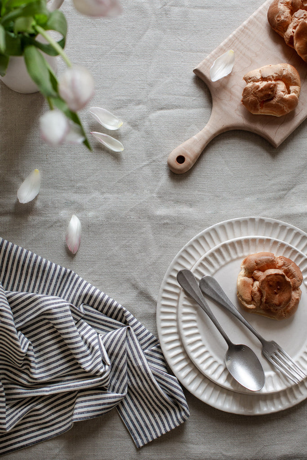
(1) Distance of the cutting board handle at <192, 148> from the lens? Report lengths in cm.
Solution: Somewhere near 81 centimetres.
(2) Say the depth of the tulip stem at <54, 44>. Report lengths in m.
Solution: 0.57 metres.
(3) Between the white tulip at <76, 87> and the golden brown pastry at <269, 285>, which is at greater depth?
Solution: The golden brown pastry lies farther out.
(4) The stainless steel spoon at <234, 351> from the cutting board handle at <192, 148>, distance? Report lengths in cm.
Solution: The distance is about 29 centimetres.
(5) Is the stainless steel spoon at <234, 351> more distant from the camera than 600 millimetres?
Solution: yes
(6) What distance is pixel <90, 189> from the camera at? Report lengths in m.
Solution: I'd estimate 0.82 metres.
